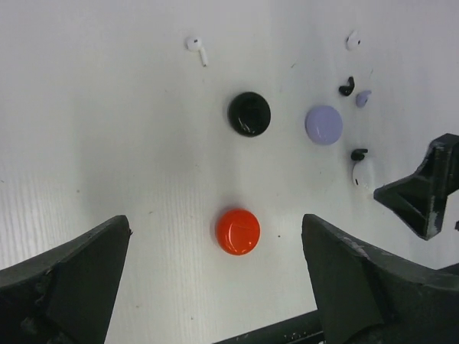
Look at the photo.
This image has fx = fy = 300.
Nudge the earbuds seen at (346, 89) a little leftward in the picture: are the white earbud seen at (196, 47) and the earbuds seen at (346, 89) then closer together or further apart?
closer together
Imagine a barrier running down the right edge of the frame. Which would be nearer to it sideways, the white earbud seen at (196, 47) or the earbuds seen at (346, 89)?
the earbuds
